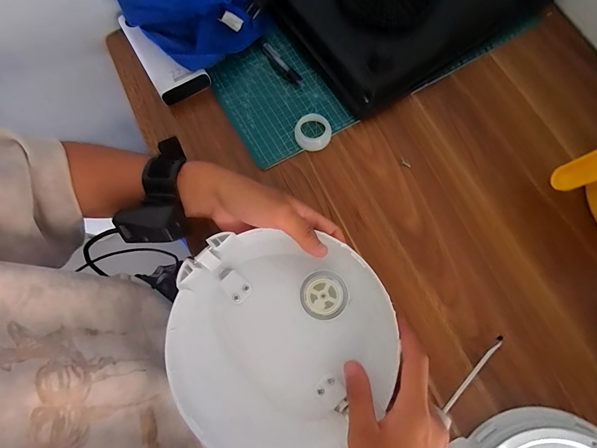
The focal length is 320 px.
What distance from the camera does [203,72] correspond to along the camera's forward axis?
15.93 inches

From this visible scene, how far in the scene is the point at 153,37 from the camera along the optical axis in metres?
0.403

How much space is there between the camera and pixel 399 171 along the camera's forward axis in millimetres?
393

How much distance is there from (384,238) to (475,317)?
12.9cm

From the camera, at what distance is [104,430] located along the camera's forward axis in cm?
24.5

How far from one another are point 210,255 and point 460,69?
1.331 ft

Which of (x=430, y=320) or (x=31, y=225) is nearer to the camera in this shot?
(x=31, y=225)

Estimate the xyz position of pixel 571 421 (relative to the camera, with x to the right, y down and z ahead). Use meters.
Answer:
(0.270, 0.195, 0.316)

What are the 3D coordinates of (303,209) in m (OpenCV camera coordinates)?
(0.005, -0.014, 0.306)

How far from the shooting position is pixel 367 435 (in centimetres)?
23.9

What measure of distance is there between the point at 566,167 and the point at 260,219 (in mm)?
338

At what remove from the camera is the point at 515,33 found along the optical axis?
0.448 metres

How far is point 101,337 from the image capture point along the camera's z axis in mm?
287

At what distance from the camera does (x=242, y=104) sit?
16.45 inches

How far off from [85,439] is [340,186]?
32.7 centimetres

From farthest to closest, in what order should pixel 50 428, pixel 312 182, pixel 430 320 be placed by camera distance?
pixel 312 182 > pixel 430 320 > pixel 50 428

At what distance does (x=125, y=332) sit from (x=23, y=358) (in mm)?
105

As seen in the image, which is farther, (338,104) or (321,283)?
(338,104)

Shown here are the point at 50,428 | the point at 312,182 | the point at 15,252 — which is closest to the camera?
the point at 50,428

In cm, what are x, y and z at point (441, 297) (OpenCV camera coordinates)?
(15.9, 8.2, 35.6)

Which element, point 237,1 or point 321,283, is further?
point 237,1

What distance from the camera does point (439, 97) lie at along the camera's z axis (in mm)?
426

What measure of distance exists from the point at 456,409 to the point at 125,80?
0.557 m
